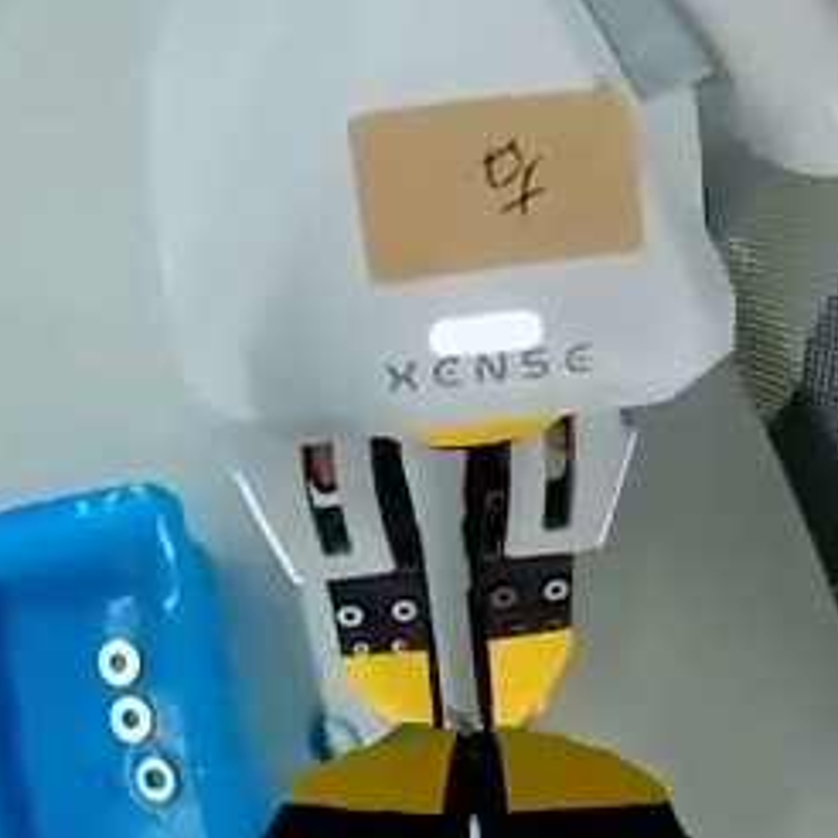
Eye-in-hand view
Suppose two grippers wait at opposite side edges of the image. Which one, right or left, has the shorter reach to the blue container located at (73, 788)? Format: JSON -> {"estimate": "left"}
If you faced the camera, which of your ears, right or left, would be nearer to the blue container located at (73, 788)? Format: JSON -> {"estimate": "right"}
